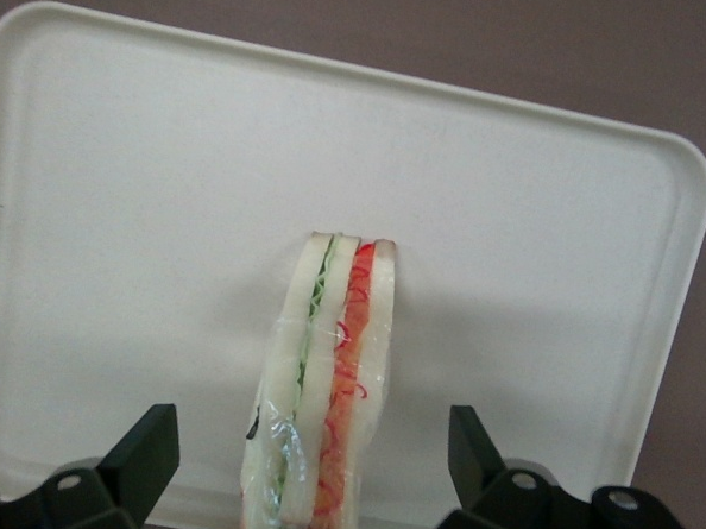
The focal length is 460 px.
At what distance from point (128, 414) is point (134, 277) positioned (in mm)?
79

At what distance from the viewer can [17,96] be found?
9.16 inches

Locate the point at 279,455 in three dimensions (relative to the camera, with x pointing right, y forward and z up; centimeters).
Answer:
(-2.8, 17.8, -7.4)

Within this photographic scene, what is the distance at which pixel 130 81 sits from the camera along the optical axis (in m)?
0.236

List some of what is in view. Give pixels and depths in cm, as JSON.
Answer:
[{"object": "sandwich", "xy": [321, 389], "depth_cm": 18.9}]

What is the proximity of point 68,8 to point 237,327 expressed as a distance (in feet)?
0.595

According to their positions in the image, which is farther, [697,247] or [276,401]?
[697,247]

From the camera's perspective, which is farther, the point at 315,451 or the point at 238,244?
the point at 238,244

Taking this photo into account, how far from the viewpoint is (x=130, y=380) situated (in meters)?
0.258

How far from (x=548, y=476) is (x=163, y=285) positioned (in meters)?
0.248

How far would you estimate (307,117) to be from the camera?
0.791 ft

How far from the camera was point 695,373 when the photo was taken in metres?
0.266

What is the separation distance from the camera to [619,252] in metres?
0.254

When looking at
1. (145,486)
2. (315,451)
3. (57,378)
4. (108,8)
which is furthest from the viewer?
(57,378)

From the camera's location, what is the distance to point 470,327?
10.16 inches

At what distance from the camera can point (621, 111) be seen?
0.803 feet

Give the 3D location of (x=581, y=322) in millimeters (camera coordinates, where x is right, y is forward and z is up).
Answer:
(129, 259, -33)

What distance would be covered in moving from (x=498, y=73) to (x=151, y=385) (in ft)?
0.835
